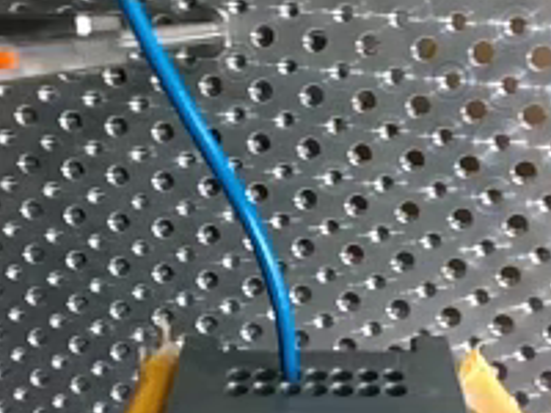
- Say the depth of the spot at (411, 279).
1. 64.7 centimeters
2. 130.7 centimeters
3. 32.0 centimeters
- 3
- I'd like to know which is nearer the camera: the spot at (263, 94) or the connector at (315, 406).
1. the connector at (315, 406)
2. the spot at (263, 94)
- 1
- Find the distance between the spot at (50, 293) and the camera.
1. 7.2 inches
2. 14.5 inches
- 2
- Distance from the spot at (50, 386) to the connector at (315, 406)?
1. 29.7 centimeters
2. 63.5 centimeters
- 1
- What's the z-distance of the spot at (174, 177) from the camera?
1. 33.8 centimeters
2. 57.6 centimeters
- 1
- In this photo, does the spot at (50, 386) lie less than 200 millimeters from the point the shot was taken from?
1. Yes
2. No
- 2
